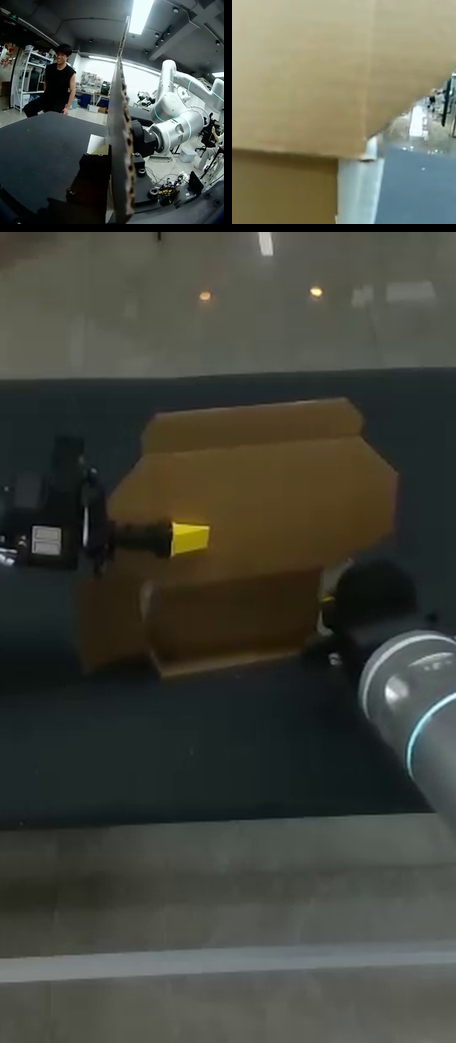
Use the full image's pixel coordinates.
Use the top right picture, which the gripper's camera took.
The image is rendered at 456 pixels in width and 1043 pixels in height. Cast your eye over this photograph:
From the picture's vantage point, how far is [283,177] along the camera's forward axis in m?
0.099

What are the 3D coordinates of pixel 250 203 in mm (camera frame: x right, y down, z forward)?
(-53, 48, 105)

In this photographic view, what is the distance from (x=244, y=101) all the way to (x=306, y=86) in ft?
0.063

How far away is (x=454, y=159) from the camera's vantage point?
519 millimetres

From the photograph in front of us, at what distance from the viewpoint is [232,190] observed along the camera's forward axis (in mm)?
105

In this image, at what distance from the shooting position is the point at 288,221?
10.3 centimetres

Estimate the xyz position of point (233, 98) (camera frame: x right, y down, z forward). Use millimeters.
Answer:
(-33, -6, 60)

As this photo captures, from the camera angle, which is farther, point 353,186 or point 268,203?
point 268,203

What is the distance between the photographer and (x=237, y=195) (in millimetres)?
105

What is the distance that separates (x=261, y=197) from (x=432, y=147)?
3.595 meters

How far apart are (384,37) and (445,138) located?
3928mm

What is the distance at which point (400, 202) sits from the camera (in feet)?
0.925

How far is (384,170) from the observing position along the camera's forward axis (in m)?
0.405

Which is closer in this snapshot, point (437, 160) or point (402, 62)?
point (402, 62)

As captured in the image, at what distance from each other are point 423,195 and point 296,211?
0.268 m

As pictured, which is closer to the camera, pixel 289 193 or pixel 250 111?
pixel 250 111

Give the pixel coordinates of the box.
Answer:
(283, 41)

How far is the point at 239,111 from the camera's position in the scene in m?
0.060
